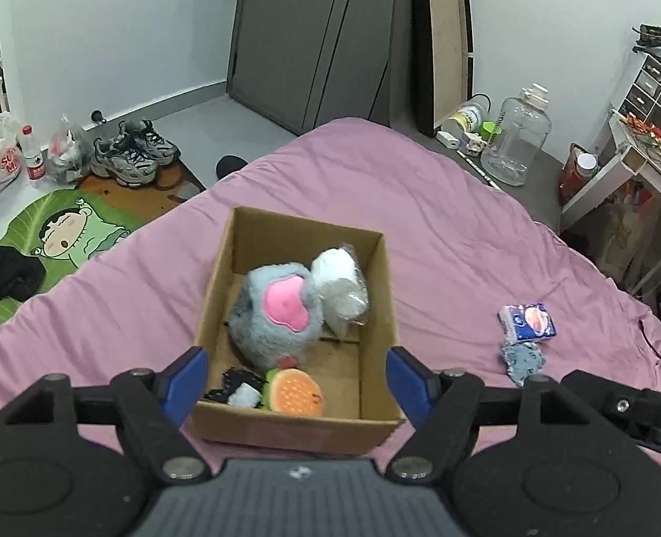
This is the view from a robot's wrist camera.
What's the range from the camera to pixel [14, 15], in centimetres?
about 65.3 centimetres

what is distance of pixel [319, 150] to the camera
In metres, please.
about 0.625 metres

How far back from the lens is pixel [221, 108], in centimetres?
about 155.4 centimetres

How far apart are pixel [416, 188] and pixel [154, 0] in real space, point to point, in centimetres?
about 117.2 centimetres

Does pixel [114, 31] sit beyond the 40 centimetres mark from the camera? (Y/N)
Y

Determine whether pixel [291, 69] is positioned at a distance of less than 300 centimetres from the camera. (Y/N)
Y

